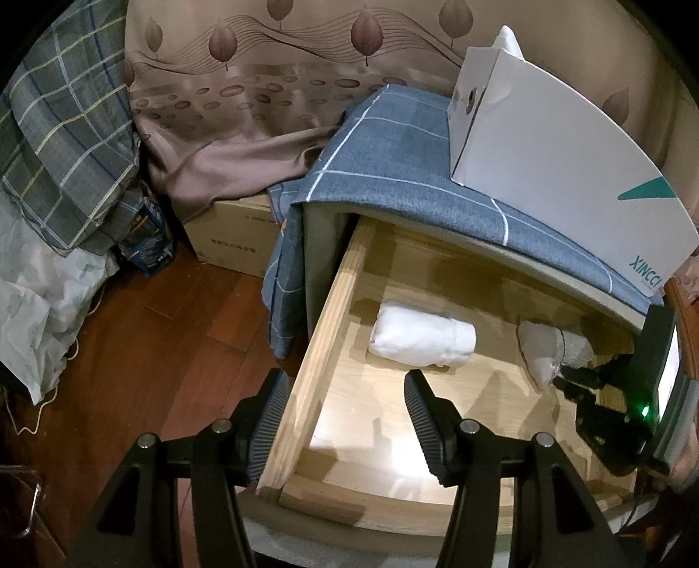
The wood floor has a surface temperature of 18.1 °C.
Need to know if the open wooden drawer @ (306, 376) is further from the camera than the rolled white cloth @ (422, 341). no
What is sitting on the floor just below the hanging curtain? A brown cardboard box
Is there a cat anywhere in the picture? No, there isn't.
I'm wondering how far the open wooden drawer @ (306, 376) is from the blue checked cloth @ (393, 166). (in millimetres) Just the number. 157
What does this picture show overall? Robot grippers reach over an open wooden drawer holding two bundled pale items, beneath a blue checked cover with a white box on top, in a room with a patterned curtain and a wood floor.
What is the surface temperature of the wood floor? The wood floor's surface temperature is 18.1 °C.
Checking: how far is the white cardboard box @ (559, 184) from my camera right now? (in millimetres) Just the number. 138
